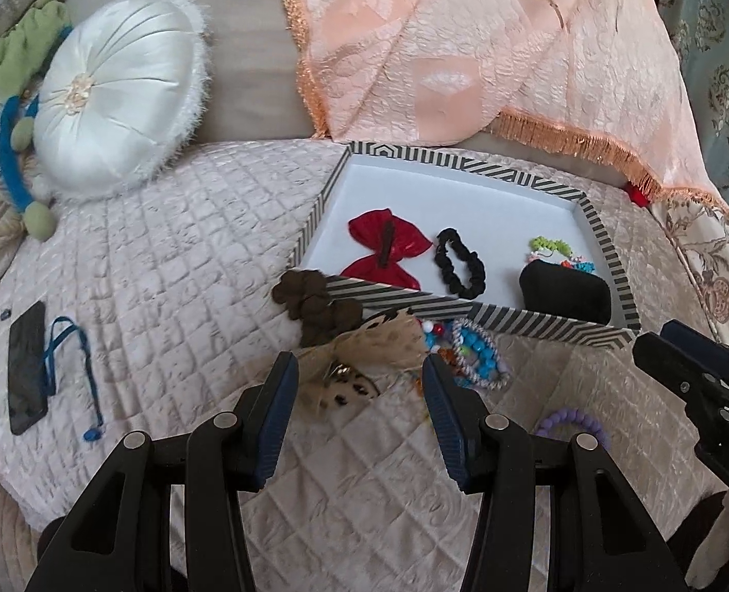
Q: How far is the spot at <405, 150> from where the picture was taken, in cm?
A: 36.9 cm.
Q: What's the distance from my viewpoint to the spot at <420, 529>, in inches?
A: 6.3 in.
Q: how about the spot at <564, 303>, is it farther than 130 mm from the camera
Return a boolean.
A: True
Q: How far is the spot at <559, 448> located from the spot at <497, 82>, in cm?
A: 46.6 cm.
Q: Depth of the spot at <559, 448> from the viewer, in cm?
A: 6.8 cm.
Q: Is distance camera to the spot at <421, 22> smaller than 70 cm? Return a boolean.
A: True
